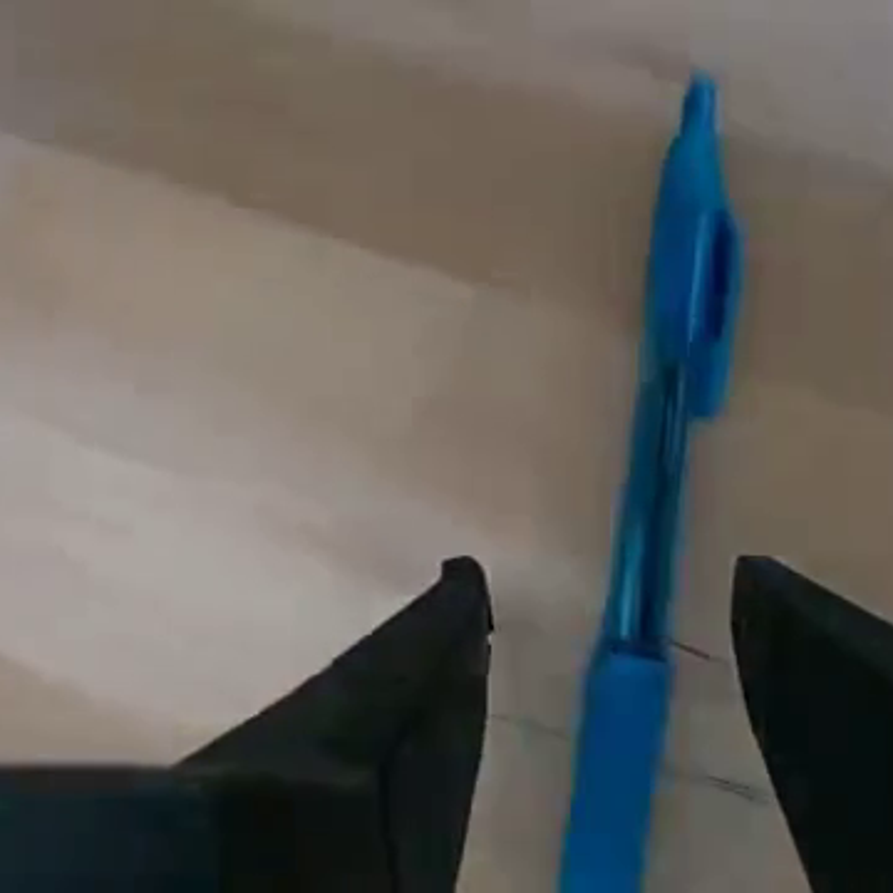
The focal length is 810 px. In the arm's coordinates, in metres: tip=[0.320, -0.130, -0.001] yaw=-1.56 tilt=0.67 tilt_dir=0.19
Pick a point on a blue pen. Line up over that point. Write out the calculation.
Blue pen: at (661, 373)
Going straight down, the gripper lands at: (616, 596)
Error right in the picture ≈ 0.008 m
Error up in the picture ≈ 0.034 m
Picture right, in the arm's axes = (cos(yaw), sin(yaw)) = (cos(-1.56), sin(-1.56)) = (0.011, -1.000)
Picture up, in the arm's axes = (-sin(yaw), cos(yaw)) = (1.000, 0.011)
Move = error right * picture right + error up * picture up = 0.008 * (0.011, -1.000) + 0.034 * (1.000, 0.011) = (0.034, -0.008) m
Target = tip + move = (0.320, -0.130) + (0.034, -0.008) = (0.354, -0.138) m
Distance to move = sqrt(0.034^2 + (-0.008)^2) = 0.035 m
Lined up before moving (within 0.02 m)? 0.035 >= 0.02, so no
